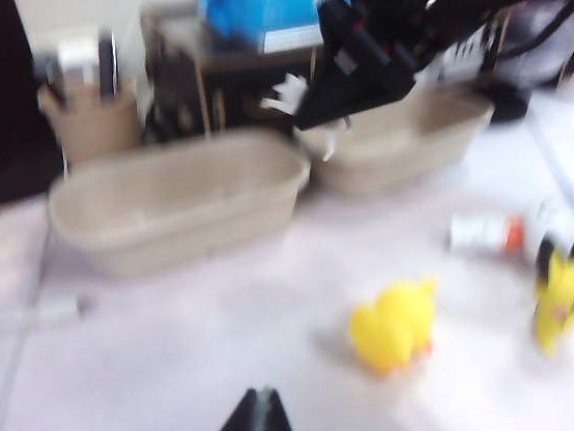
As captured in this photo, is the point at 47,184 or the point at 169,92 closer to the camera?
the point at 47,184

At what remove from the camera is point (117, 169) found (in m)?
0.378

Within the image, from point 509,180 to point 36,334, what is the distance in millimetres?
392

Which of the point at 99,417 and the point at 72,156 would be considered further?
the point at 72,156

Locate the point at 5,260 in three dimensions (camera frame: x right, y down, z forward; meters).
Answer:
(-0.209, 0.034, 0.363)

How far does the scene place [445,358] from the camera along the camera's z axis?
26.5cm

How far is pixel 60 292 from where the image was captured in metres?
0.331

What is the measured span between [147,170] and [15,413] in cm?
19.6

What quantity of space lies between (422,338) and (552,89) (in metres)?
0.504

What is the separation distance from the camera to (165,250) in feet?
1.066

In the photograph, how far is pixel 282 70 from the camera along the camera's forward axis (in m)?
0.411

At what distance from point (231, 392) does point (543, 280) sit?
179mm

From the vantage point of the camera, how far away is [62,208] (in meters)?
0.350

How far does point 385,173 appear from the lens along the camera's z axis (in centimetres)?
38.6

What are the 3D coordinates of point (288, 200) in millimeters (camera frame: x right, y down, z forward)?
(1, -11, 349)

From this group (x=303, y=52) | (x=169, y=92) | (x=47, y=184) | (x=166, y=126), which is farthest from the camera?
(x=166, y=126)

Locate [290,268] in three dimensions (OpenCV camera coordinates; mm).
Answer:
(3, 38, 337)

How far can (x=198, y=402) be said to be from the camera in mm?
254

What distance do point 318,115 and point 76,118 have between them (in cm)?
20.1

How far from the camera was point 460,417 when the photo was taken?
0.236 metres

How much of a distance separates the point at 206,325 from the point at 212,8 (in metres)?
0.272

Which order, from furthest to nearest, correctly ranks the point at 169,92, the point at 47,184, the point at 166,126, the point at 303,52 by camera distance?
the point at 166,126
the point at 169,92
the point at 47,184
the point at 303,52

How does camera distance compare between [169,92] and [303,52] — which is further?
[169,92]
